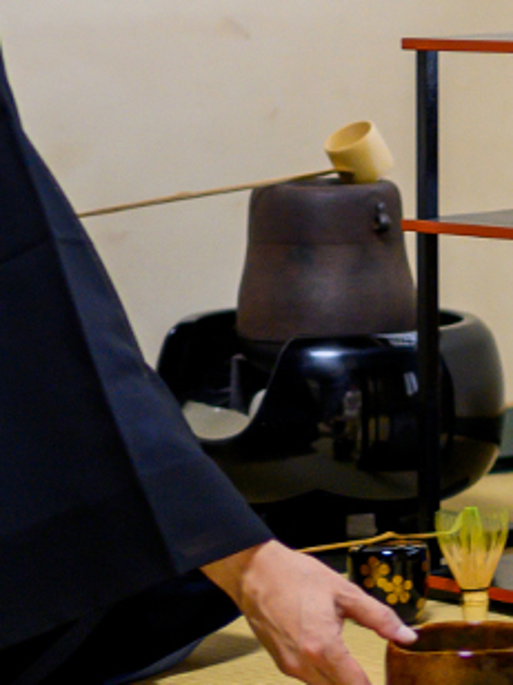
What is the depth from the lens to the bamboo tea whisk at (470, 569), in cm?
251.2
